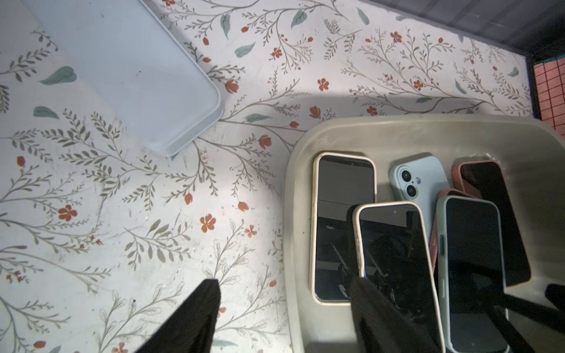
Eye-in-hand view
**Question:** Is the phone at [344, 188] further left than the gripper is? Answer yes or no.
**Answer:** no

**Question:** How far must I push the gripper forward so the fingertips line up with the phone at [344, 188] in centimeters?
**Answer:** I'd say 12.9 centimetres.

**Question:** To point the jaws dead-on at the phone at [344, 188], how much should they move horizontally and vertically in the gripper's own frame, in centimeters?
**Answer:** You'd move 7.0 centimetres right and 2.3 centimetres down.

